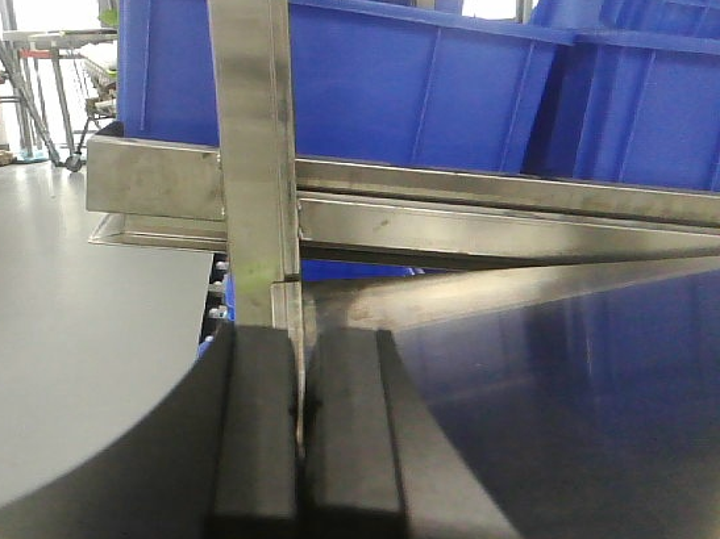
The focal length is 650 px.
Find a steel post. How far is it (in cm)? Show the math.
Position in the image: (253, 140)
Edges: (220, 149), (294, 145)
Apparent span = √((294 − 220)² + (149 − 145)²) = 74 px
Physical span ≈ 6.0 cm
Distance = focal length × physical span ÷ apparent span = 650 × 6.0 ÷ 74 = 52.7 cm
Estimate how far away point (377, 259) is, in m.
0.58
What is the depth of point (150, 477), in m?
0.07
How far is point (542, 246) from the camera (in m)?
0.59
